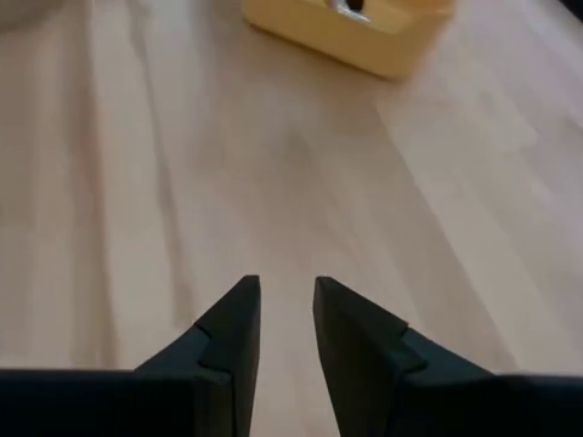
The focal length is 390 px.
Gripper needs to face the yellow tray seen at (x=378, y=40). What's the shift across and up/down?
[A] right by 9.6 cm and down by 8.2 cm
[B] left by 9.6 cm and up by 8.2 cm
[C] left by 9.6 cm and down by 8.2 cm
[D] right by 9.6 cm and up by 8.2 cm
D
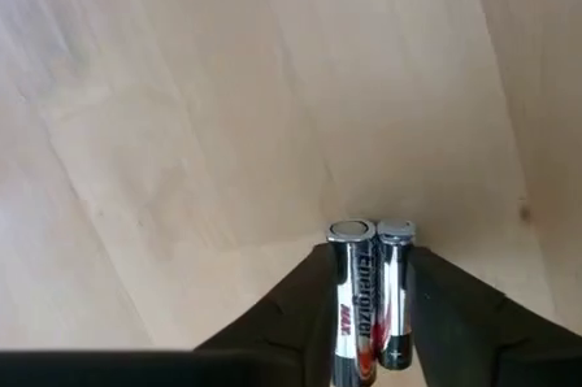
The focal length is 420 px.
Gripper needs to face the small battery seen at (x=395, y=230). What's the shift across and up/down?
right by 0.3 cm and up by 0.9 cm
